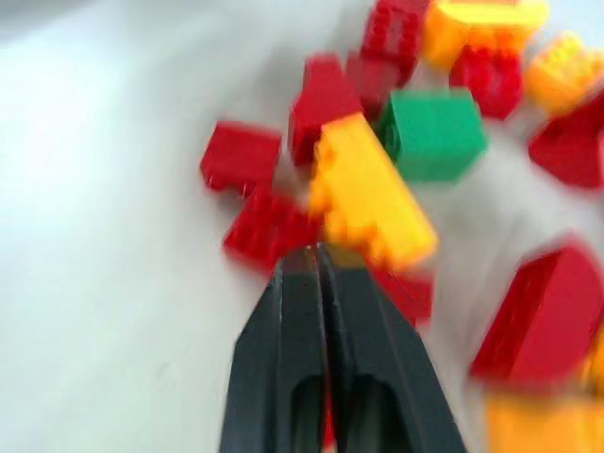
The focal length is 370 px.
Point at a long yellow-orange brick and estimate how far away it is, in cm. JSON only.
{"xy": [368, 205], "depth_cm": 12.0}
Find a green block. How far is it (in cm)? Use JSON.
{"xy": [430, 132], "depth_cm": 14.1}
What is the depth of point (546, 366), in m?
0.107
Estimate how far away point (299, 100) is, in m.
0.145
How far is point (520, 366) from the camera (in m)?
0.106
